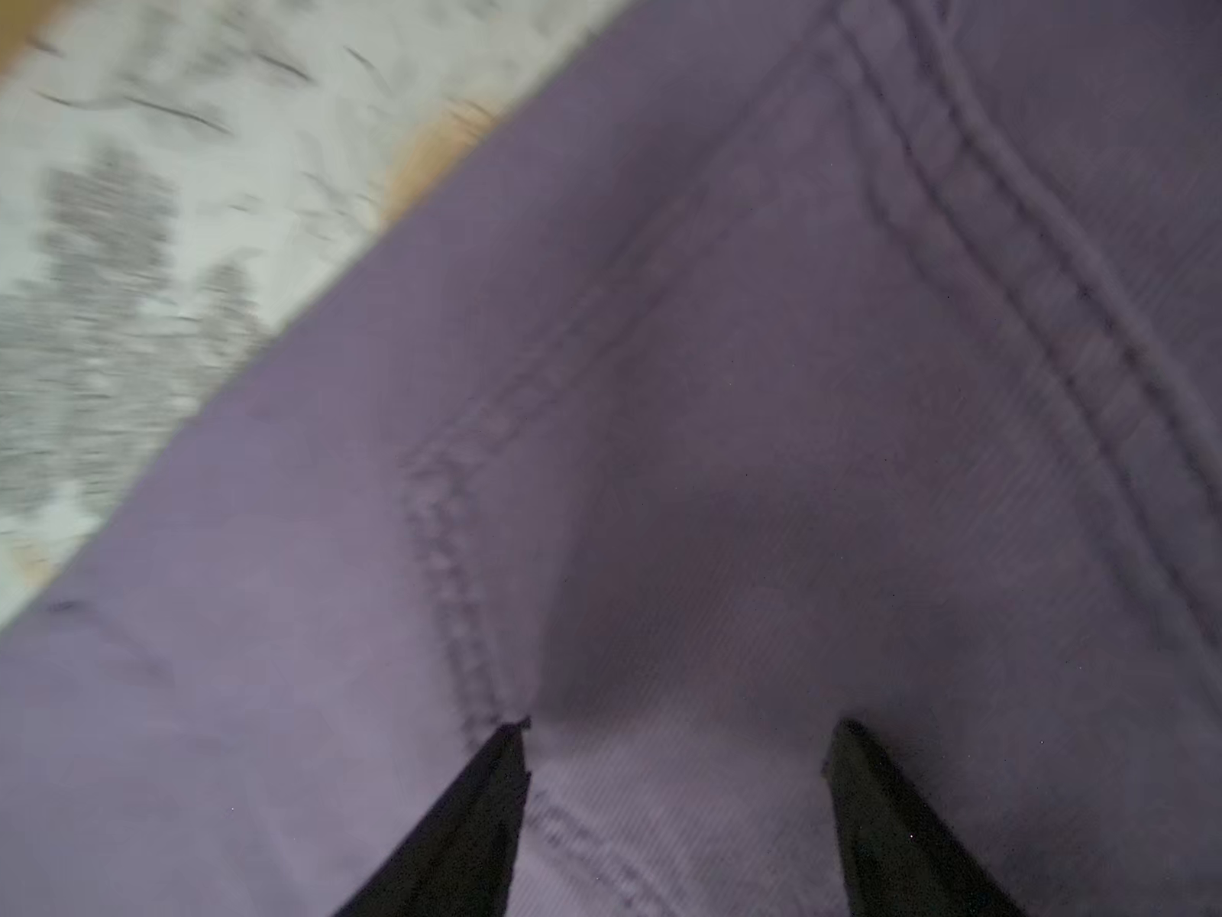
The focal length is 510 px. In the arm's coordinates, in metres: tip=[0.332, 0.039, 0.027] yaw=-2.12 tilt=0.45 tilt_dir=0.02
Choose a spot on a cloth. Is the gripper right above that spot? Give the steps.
Cloth: pixel (754, 374)
Spot straight below the gripper: (693, 722)
Offset right in the picture ≈ 0.011 m
Offset up in the picture ≈ 0.066 m
Picture right, in the arm's axes = (cos(yaw), sin(yaw)) = (cos(-2.12), sin(-2.12)) = (-0.522, -0.853)
Picture up, in the arm's axes = (-sin(yaw), cos(yaw)) = (0.853, -0.522)
Move = offset right * picture right + offset up * picture up = 0.011 * (-0.522, -0.853) + 0.066 * (0.853, -0.522) = (0.051, -0.044) m
New position = tip + move = (0.332, 0.039) + (0.051, -0.044) = (0.383, -0.005) m
Length of the move = sqrt(0.051^2 + (-0.044)^2) = 0.067 m
Lined up (within 0.02 m)? 0.067 >= 0.02, so no
